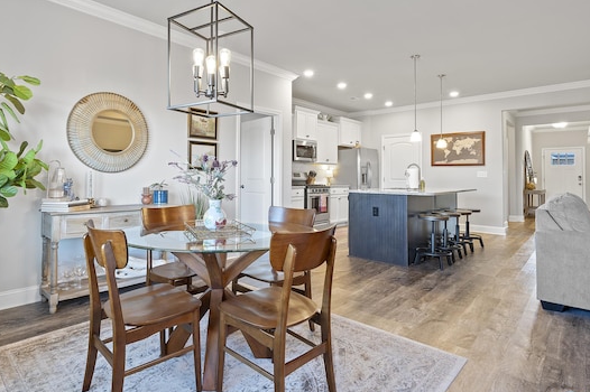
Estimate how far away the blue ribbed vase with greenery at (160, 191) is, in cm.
357.0
